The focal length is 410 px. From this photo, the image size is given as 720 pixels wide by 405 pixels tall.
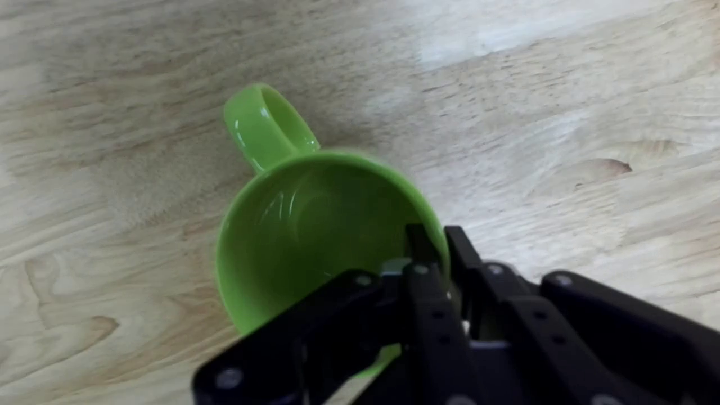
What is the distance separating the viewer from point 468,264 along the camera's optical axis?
0.448 feet

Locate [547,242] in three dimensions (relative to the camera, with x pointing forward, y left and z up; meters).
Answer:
(0.288, -0.129, -0.026)

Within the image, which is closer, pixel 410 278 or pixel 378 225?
pixel 410 278

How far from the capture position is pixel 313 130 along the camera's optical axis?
10.87 inches

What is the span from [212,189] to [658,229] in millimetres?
310

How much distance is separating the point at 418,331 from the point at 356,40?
22.4 cm

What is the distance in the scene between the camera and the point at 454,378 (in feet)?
0.248

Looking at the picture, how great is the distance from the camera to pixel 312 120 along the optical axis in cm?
27.5

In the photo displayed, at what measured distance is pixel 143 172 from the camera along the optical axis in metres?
0.277

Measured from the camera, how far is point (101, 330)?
0.289 meters

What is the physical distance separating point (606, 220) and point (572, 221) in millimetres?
24

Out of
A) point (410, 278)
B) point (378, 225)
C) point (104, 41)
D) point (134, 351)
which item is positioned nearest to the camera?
point (410, 278)

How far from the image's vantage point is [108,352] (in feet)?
0.954

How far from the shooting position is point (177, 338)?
0.290 m

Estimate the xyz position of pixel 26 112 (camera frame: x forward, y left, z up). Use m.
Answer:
(0.271, 0.220, 0.061)

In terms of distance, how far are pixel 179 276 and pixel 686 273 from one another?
0.356 m

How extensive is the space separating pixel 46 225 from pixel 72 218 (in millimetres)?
19

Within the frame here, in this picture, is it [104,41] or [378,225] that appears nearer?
[378,225]

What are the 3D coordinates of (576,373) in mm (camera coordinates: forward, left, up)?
(77, -40, -31)

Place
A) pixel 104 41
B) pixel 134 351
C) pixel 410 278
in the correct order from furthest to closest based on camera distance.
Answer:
1. pixel 134 351
2. pixel 104 41
3. pixel 410 278

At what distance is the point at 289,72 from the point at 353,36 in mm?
48

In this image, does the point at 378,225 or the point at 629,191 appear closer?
the point at 378,225

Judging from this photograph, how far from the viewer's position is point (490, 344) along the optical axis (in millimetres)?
98
